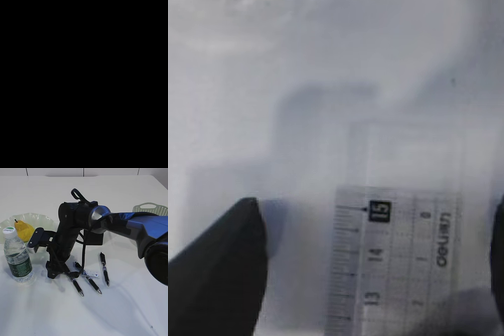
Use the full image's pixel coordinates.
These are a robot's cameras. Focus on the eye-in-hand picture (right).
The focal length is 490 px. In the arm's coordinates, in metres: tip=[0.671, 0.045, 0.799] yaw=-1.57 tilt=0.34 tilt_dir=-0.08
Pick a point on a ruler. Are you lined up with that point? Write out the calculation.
Ruler: at (394, 266)
Where the gripper would land: (375, 203)
Error right in the image ≈ 0.005 m
Error up in the image ≈ -0.016 m
Image right, in the arm's axes = (cos(yaw), sin(yaw)) = (cos(-1.57), sin(-1.57)) = (0.001, -1.000)
Image up, in the arm's axes = (-sin(yaw), cos(yaw)) = (1.000, 0.001)
Move = error right · image right + error up · image up = 0.005 · (0.001, -1.000) + (-0.016) · (1.000, 0.001) = (-0.016, -0.005) m
Target = tip + move = (0.671, 0.045) + (-0.016, -0.005) = (0.655, 0.040) m
Distance to move = √((-0.016)² + (-0.005)²) = 0.017 m
Lined up (within 0.02 m)? 0.017 < 0.02, so yes
